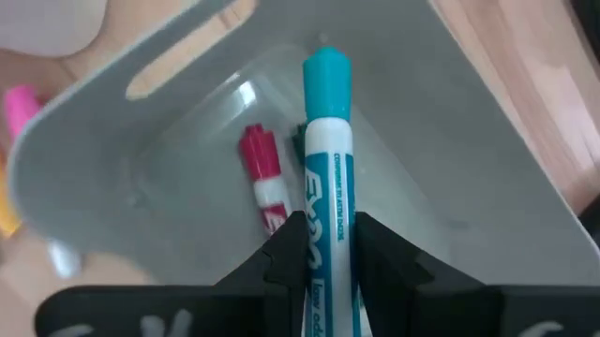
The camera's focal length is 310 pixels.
Which fits the blank to make this false, closer to or farther from: 'the pink marker located at (262,178) is ___ the camera than the teal marker located at (327,159)'?

closer to

If the teal marker located at (327,159) were moved to exactly where the pink marker located at (262,178) is, would it look bigger in the photo?

no

